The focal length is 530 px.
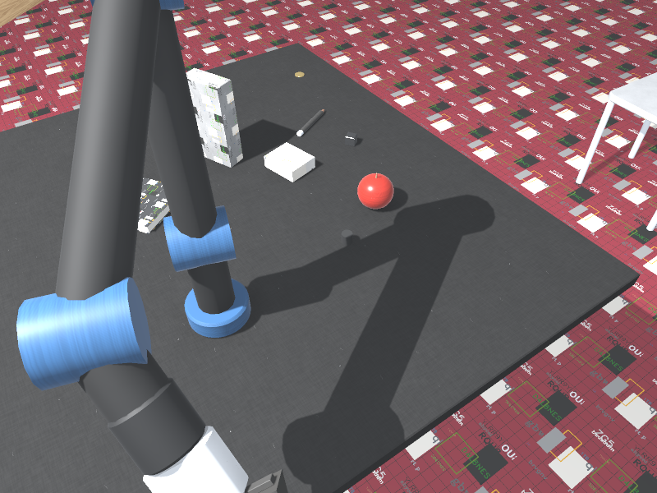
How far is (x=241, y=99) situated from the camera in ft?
4.284

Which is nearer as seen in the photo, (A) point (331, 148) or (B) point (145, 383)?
(B) point (145, 383)

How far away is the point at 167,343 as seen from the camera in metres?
0.796

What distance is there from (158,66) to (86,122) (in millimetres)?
122

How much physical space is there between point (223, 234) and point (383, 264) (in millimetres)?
321

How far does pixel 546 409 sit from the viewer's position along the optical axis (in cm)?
167.8

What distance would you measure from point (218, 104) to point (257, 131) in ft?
0.677

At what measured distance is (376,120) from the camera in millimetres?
1228

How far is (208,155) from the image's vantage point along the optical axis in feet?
3.685

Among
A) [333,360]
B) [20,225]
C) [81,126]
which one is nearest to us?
[81,126]

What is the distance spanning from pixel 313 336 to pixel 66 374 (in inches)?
17.17

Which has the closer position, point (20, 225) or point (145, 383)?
point (145, 383)

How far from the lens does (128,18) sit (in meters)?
0.461

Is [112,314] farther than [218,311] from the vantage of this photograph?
No

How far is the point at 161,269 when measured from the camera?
903 millimetres

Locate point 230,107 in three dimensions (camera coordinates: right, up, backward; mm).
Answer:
(-192, 273, -1029)

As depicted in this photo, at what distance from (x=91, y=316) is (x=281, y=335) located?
423 millimetres

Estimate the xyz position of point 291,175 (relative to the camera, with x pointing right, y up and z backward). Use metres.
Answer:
(-0.073, 0.143, -1.056)

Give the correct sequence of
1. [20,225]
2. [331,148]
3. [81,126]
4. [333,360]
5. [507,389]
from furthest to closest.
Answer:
[507,389]
[331,148]
[20,225]
[333,360]
[81,126]

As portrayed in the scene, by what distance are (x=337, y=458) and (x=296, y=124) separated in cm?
78.6

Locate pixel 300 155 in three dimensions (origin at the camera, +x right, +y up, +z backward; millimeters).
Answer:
(-59, 188, -1086)

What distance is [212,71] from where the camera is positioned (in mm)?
1411

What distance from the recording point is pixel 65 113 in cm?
126.7
